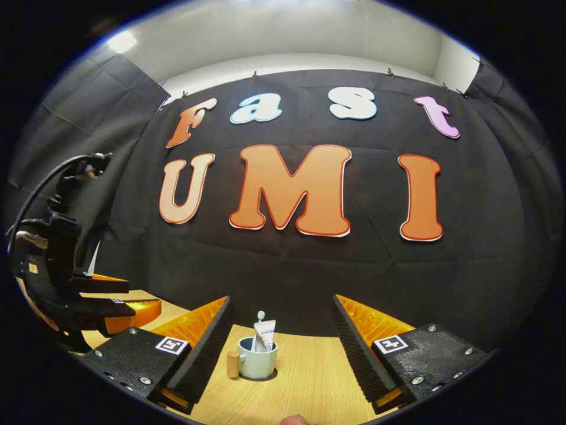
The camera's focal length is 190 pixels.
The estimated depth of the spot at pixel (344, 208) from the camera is 482 millimeters.
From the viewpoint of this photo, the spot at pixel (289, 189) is 527 millimeters away.
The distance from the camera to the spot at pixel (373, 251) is 447 millimeters.
